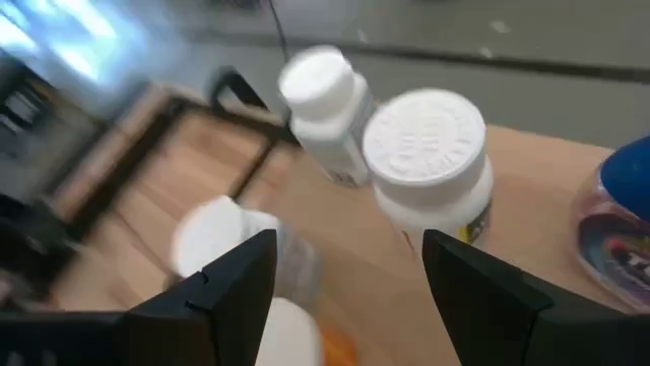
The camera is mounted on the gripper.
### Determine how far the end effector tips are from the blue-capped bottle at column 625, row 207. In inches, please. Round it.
4in, roughly.

